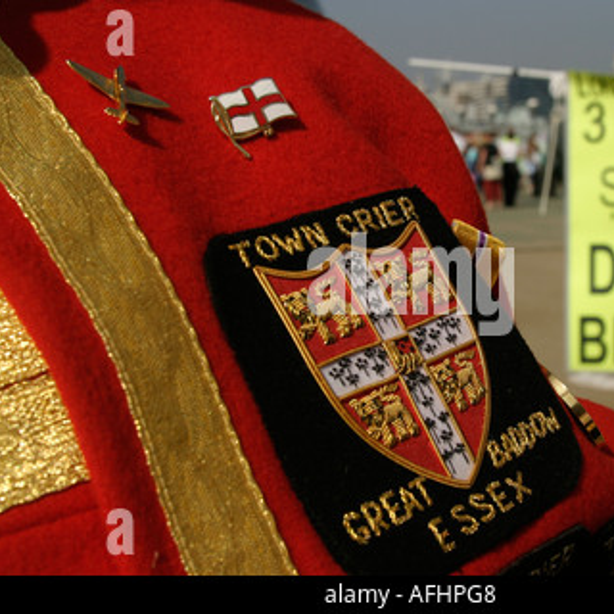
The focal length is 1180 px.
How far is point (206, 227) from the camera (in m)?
0.30
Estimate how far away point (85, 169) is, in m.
0.29
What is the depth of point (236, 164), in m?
0.31
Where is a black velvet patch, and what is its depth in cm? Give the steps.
Location: (352, 465)
Edge pixels: (240, 235), (497, 542)
Apparent span = sqrt((497 - 240)^2 + (542 - 235)^2) = 400 px
Real span: about 9.8 cm
Distance = focal length * real span / apparent span = 1180 * 9.8 / 400 = 28.9 cm
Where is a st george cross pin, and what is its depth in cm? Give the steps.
Location: (250, 112)
Edge pixels: (215, 123), (286, 100)
Apparent span = sqrt((286 - 215)^2 + (123 - 100)^2) = 75 px
Real span: about 2.0 cm
Distance = focal length * real span / apparent span = 1180 * 2.0 / 75 = 31.5 cm
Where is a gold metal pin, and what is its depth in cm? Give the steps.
Location: (118, 93)
Edge pixels: (66, 62), (165, 108)
Apparent span = sqrt((165 - 66)^2 + (108 - 62)^2) = 109 px
Real span: about 2.8 cm
Distance = focal length * real span / apparent span = 1180 * 2.8 / 109 = 30.3 cm
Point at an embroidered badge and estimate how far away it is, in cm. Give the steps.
Location: (390, 386)
Edge pixels: (279, 225), (497, 540)
Apparent span = sqrt((497 - 279)^2 + (540 - 225)^2) = 383 px
Real span: about 9.7 cm
Distance = focal length * real span / apparent span = 1180 * 9.7 / 383 = 29.9 cm
